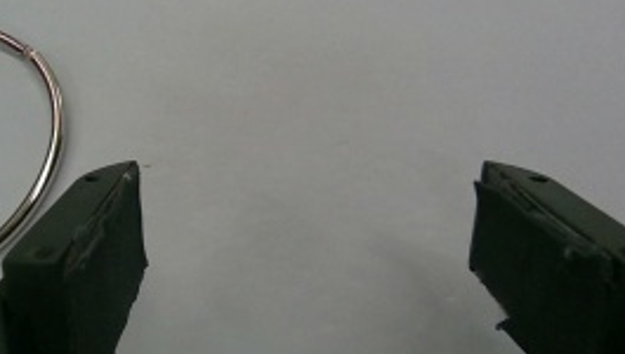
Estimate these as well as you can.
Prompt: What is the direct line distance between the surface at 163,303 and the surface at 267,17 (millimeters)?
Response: roughly 94 millimeters

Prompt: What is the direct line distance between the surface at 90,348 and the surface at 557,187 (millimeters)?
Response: roughly 76 millimeters

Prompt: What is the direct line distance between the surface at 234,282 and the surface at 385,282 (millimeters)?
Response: roughly 36 millimeters

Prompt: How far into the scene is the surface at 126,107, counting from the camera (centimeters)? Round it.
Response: Approximately 14 centimeters.

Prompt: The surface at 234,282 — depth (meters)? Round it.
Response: About 0.12 meters from the camera.

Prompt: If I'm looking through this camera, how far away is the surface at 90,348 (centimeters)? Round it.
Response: Its depth is about 7 centimeters.

